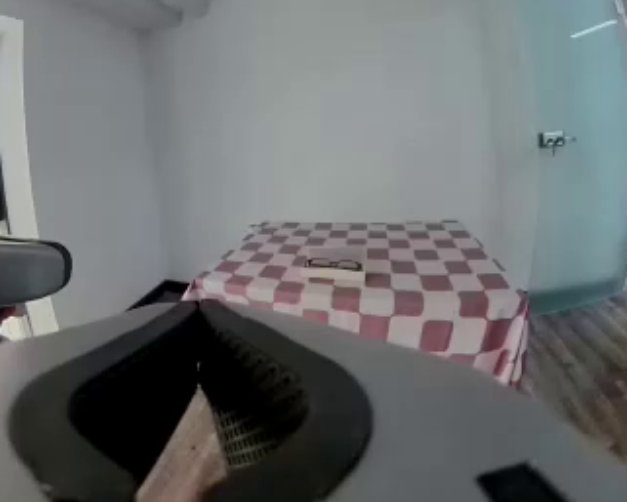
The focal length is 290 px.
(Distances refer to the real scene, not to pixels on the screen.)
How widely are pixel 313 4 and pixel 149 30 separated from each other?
1195mm

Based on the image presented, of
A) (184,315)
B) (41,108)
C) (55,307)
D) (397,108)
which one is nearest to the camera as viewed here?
(184,315)

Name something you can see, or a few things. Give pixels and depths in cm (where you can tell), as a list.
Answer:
- cloth (333,268): 83.3 cm
- glass partition (567,124)

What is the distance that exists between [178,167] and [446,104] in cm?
172.9

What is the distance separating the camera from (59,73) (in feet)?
2.874

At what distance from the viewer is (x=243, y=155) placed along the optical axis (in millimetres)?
1755

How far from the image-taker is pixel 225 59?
5.018 feet

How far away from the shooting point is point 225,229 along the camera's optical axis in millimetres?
1951

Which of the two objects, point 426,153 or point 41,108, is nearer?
point 41,108

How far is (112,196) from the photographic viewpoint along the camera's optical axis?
1.443 meters

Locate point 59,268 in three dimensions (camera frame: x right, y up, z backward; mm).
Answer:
(-105, -16, -99)

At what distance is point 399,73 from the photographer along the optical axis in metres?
1.534

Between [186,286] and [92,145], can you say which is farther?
[186,286]

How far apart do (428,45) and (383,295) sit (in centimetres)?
149.3

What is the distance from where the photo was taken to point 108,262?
4.869 ft

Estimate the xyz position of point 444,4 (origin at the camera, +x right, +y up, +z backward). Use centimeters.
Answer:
(87.7, 128.0, -136.5)

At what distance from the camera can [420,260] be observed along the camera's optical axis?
0.914 metres

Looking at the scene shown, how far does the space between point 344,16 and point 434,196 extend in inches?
45.59
